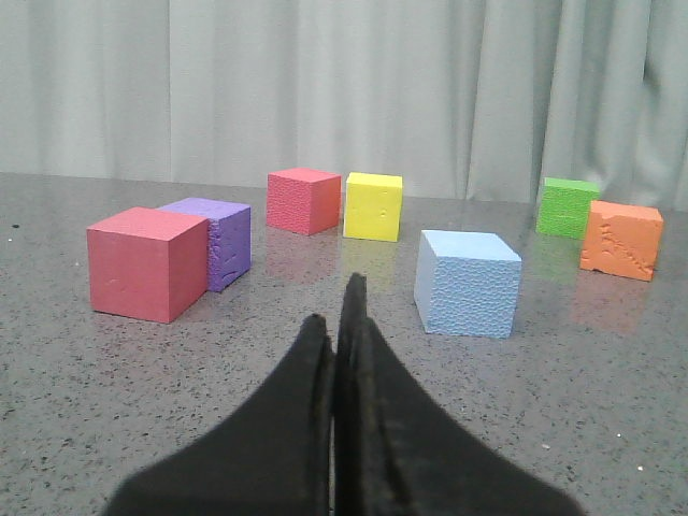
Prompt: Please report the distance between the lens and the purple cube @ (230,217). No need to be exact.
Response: 17 in.

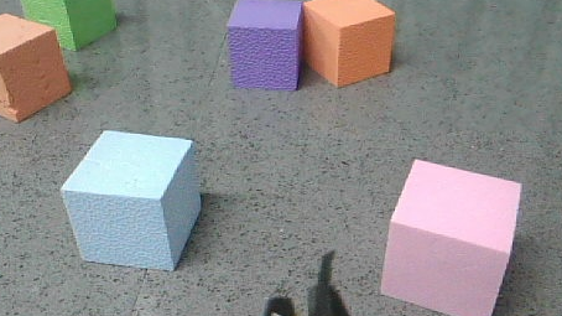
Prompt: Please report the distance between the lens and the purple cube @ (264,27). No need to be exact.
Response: 20 in.

